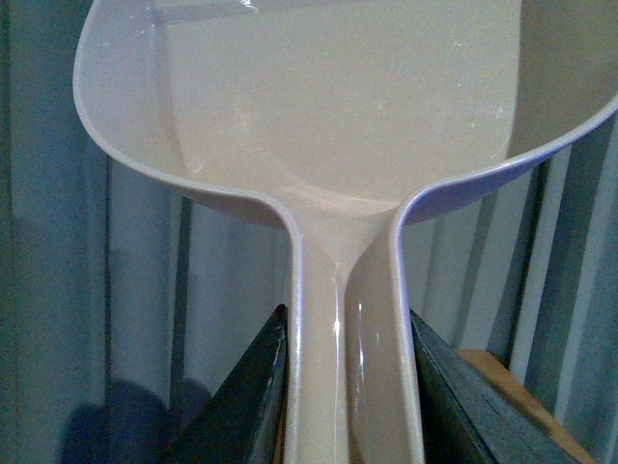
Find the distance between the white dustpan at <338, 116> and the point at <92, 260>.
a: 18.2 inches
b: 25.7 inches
b
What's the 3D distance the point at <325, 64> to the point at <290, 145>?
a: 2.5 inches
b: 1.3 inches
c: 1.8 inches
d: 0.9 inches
c
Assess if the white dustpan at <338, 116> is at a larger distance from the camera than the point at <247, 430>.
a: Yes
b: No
a
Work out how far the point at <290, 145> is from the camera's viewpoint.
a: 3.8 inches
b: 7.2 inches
b
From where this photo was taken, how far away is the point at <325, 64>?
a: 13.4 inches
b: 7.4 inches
b
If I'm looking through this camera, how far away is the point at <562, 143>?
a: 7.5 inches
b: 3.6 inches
b
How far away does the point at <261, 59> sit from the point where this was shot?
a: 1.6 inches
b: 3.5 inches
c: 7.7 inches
c
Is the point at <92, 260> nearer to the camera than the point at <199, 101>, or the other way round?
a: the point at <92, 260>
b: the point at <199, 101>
b
